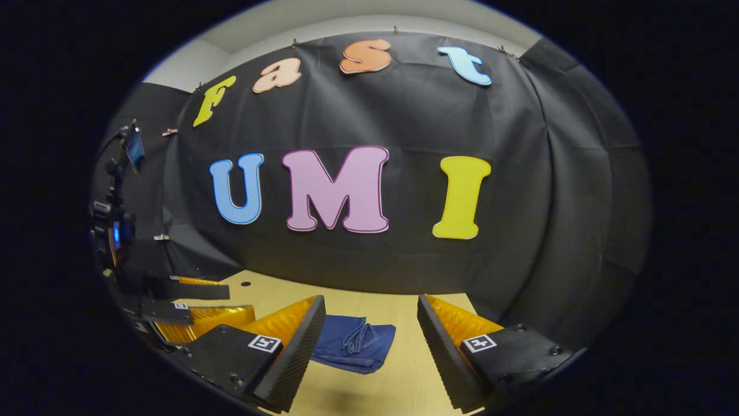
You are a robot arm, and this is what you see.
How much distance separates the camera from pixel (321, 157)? It's about 0.617m away.
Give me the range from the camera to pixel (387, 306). That's 0.617m.
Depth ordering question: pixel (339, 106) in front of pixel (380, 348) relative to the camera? no
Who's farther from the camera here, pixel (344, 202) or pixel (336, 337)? Pixel (344, 202), by depth.
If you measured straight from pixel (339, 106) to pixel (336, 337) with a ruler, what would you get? Close to 0.841m.
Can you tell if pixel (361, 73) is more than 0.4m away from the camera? yes
